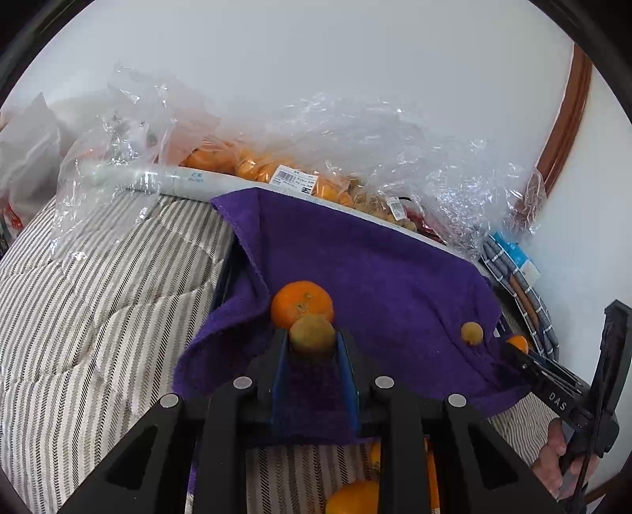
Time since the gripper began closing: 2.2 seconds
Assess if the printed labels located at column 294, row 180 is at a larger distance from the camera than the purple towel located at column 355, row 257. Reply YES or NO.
YES
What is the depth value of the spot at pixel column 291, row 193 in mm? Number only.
251
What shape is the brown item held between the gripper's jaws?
It is roundish, like a slightly elongated ball.
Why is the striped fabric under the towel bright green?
The striped fabric isn't green; it is off-white with dark stripes.
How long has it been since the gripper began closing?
2.2 seconds
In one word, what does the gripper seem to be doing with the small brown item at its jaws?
Grasping
